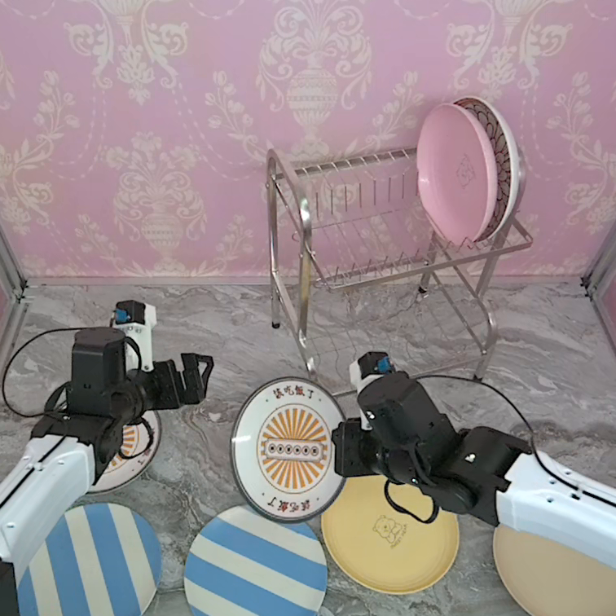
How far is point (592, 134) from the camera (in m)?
1.016
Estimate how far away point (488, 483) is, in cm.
54.5
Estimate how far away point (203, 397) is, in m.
0.798
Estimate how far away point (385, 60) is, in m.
0.919
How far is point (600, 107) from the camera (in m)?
0.982
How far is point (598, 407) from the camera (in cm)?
104.9
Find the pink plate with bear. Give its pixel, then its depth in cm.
(446, 159), 88.9 cm
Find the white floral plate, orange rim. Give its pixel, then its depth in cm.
(508, 151), 76.7 cm
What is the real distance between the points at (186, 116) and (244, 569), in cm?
71.6
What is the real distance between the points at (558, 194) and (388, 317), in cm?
38.0
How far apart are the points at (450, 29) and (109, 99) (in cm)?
53.1
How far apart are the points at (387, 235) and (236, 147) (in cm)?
34.2
